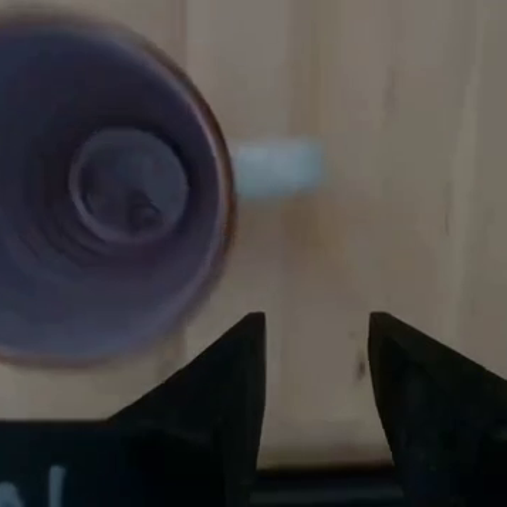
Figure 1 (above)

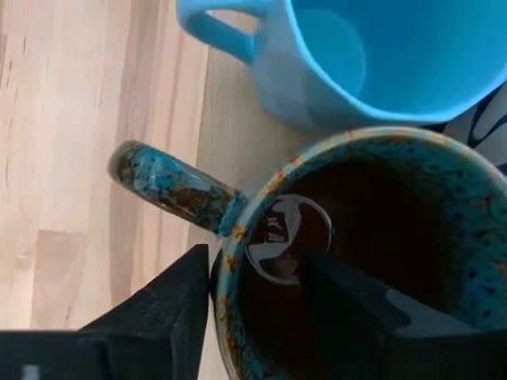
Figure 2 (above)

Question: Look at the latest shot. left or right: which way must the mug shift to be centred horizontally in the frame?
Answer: Left

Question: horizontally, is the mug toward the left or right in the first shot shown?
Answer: Left

